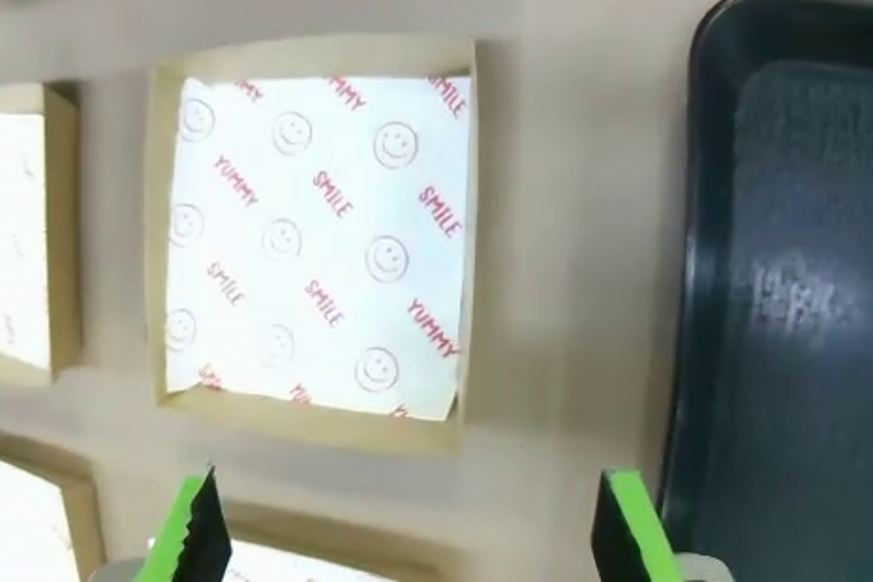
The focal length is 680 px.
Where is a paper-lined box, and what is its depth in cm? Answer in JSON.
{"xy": [316, 237], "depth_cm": 27.1}
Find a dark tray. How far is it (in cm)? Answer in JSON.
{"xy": [845, 306], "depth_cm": 20.5}
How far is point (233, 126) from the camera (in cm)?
27.3
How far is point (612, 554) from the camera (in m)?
0.118
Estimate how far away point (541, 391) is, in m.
0.250
